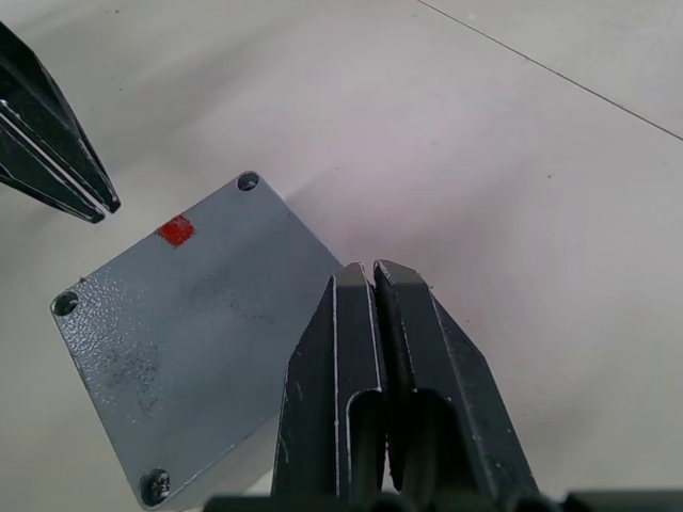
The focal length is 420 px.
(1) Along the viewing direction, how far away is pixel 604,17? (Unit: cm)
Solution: Approx. 23.0 cm
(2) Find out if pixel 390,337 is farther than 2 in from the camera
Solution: Yes
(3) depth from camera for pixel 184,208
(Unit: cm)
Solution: Approx. 20.0 cm
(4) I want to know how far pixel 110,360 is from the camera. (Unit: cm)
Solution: Approx. 11.5 cm
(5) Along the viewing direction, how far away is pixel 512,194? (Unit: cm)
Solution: Approx. 17.9 cm
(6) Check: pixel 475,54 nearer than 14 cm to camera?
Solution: No
